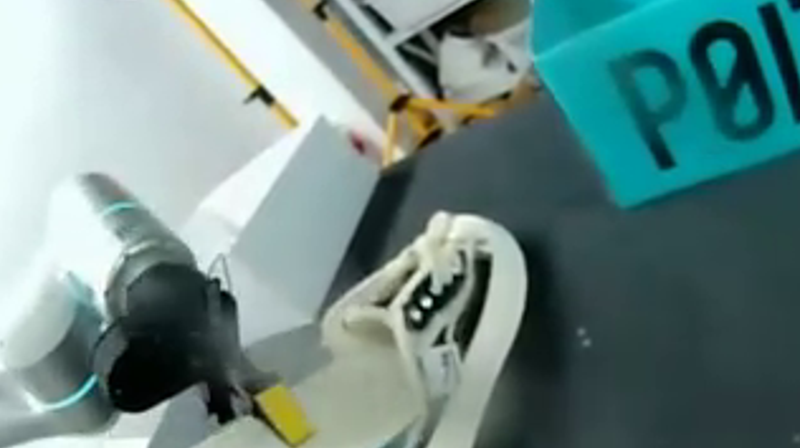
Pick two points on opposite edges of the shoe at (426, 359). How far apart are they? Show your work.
Physical size: about 13.7 cm
Endpoints: (326, 321), (494, 386)
Size in the image = sqrt((494 - 326)^2 + (386 - 321)^2) = 180 px
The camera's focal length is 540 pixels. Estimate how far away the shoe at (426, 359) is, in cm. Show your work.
Distance = focal length * physical size / size in the image = 540 * 13.7 / 180 = 41.1 cm
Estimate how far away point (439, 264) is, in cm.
41.0
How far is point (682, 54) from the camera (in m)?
0.316
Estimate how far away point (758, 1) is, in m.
0.270
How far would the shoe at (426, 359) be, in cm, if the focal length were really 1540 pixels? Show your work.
Distance = focal length * physical size / size in the image = 1540 * 13.7 / 180 = 117.2 cm
